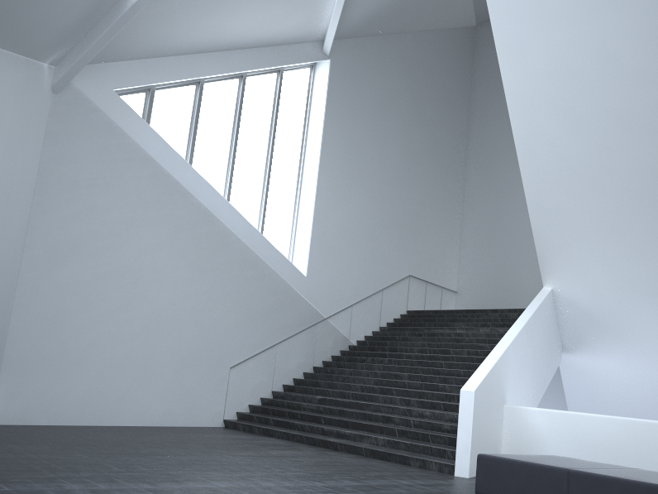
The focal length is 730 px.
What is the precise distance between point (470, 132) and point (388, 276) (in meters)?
7.64

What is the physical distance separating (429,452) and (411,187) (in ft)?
40.6

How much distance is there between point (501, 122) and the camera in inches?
997

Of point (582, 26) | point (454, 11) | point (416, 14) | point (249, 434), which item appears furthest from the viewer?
point (454, 11)

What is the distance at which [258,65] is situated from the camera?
17163 mm

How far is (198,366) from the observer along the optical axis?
15.5m

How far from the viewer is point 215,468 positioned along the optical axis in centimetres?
909

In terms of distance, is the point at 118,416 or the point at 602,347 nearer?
the point at 118,416

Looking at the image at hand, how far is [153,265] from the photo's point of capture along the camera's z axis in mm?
14526

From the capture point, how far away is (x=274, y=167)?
1853cm

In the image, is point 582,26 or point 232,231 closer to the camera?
point 582,26

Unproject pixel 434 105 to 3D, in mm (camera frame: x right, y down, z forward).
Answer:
(3524, -4725, 24344)

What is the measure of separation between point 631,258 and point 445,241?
1134 centimetres

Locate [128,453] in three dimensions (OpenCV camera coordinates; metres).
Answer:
(-2.62, 2.71, 9.77)

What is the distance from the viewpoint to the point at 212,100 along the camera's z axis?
16800mm

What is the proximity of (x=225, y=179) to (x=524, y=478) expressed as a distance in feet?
36.8

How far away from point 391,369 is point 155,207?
255 inches

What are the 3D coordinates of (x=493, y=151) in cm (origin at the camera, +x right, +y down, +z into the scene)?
(574, -332, 2537)

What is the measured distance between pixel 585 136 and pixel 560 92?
0.90 m

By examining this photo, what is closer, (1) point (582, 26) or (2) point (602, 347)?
(1) point (582, 26)

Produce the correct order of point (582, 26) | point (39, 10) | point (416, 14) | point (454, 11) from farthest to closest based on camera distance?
point (454, 11) → point (416, 14) → point (582, 26) → point (39, 10)

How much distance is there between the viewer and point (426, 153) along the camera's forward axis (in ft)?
78.1

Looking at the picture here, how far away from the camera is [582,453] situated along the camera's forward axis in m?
11.1
